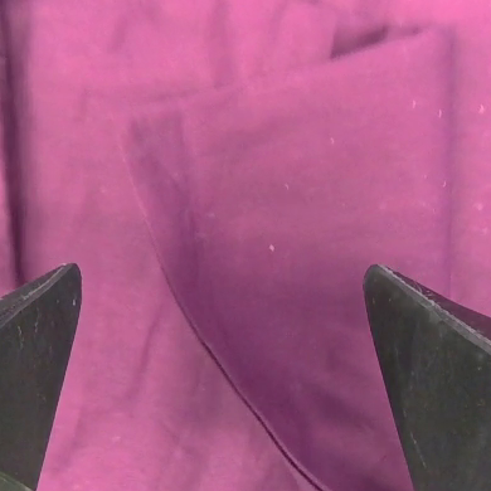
Input: From this vantage point, how far off is the cloth at column 225, row 108?
Output: 20.2 cm.
